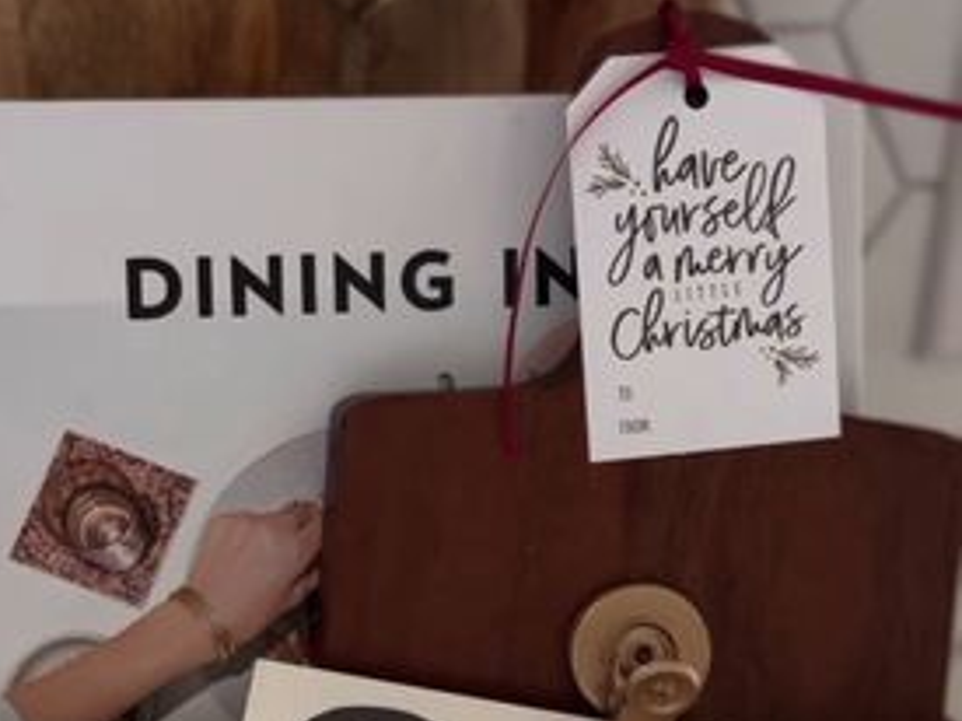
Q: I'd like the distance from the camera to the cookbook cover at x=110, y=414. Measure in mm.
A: Estimated at 633 mm.
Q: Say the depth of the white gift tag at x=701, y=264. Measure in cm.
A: Somewhere near 63.2 cm.
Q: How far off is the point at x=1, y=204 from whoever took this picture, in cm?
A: Its depth is about 62.3 cm.
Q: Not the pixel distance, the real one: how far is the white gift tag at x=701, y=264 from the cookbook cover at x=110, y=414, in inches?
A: About 4.6 in.
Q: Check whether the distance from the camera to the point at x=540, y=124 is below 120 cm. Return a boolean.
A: true
